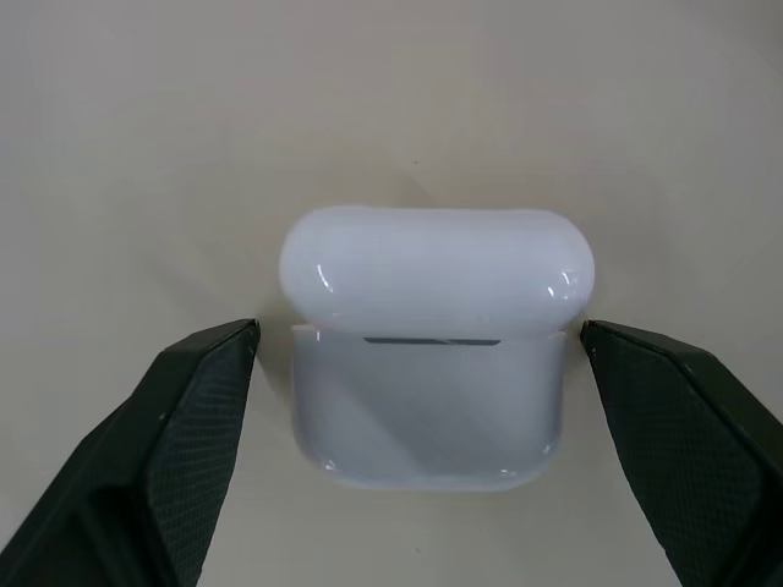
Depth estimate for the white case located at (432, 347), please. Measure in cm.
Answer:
8.8 cm
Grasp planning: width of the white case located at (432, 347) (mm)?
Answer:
50 mm
